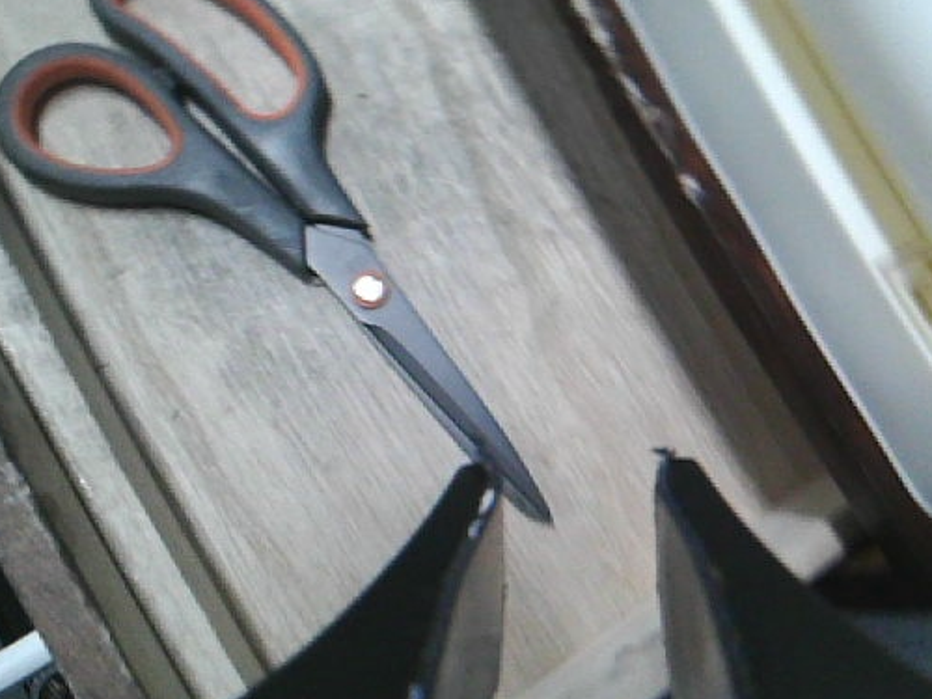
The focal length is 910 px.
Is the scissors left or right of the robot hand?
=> Left for the scissors.
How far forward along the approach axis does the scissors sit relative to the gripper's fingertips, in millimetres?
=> I'd say 142 mm.
